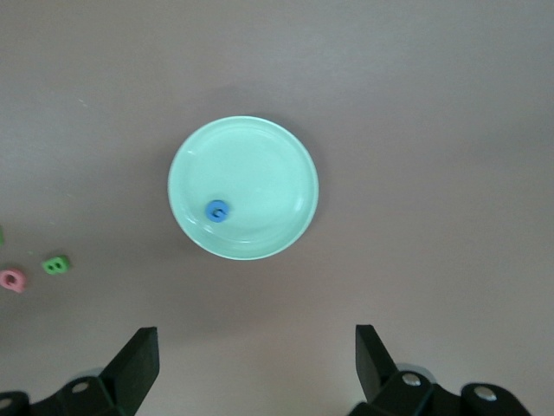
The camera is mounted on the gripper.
Query: Is 0.5m more than the distance from the fingertips to the green plate seen at (243, 162)? Write 1 for yes and 0 for no.
Result: 1
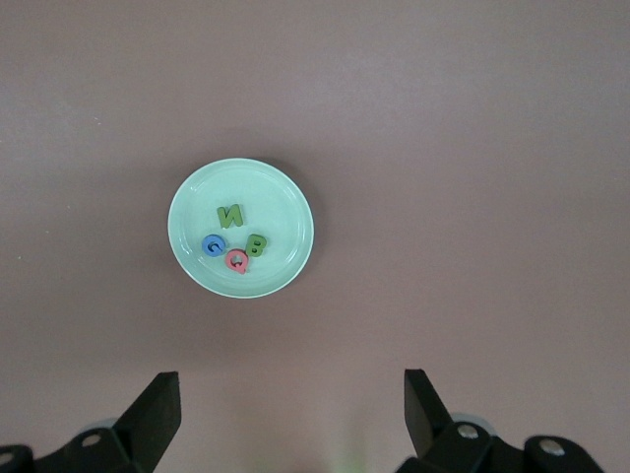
Query: Is 0.7m more than the distance from the fingertips to the green plate seen at (277, 214)? Write 1 for yes and 0 for no.
Result: 1
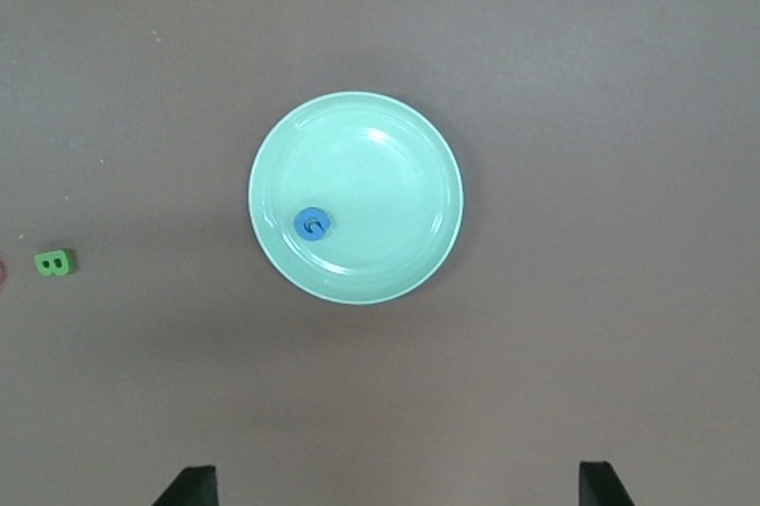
Query: Is 0.57m more than the distance from the fingertips to the green plate seen at (357, 188)? Write 1 for yes and 0 for no.
Result: 1
